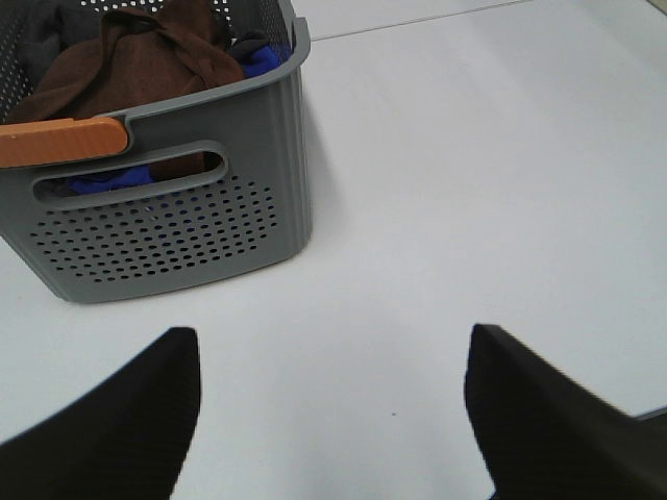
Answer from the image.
please estimate depth for the towel seen at column 134, row 64
No need to be exact. Tell me briefly.
Its depth is about 18 inches.
How far would my fingertips travel in a straight line to get to the orange handle seen at column 64, row 142? No need to be exact. Tell me briefly.
roughly 9 inches
What planar move lines the claw up with the towel seen at column 134, row 64, no forward motion? No need to be exact. Tell me briefly.
Shift 7 inches to the left and 2 inches up.
Are the gripper fingertips closer than 26 inches to the grey perforated basket seen at column 156, row 235? Write 1 for yes and 0 for no.
1
